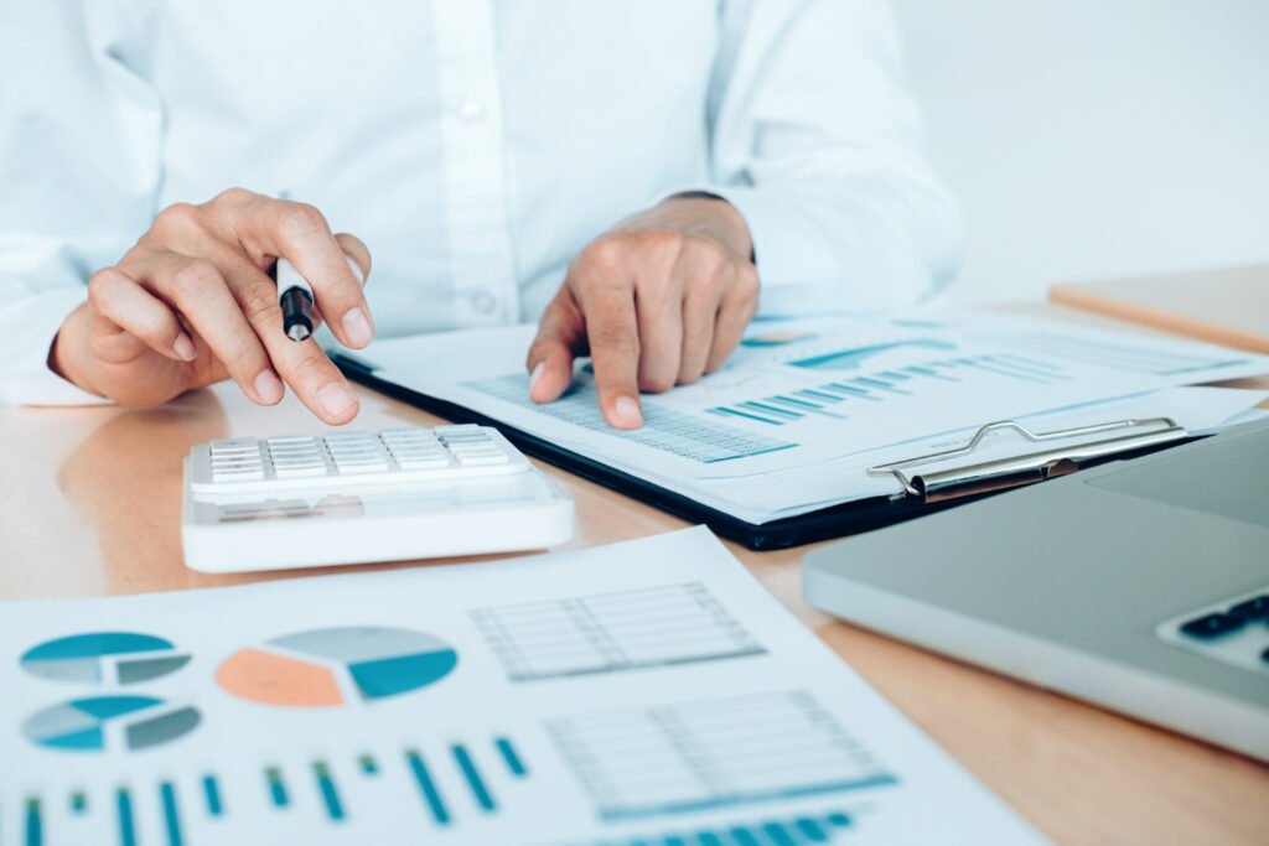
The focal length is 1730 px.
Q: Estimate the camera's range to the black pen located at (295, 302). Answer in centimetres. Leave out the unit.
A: 61.5
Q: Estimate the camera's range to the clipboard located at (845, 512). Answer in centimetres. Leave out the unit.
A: 54.9
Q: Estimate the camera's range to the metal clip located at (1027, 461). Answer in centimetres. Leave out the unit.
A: 57.1
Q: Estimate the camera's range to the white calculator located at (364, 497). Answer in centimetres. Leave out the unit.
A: 53.0
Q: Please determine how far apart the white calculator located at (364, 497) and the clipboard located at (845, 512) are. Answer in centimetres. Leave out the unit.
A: 15.1
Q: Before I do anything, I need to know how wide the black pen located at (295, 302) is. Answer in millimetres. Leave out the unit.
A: 13
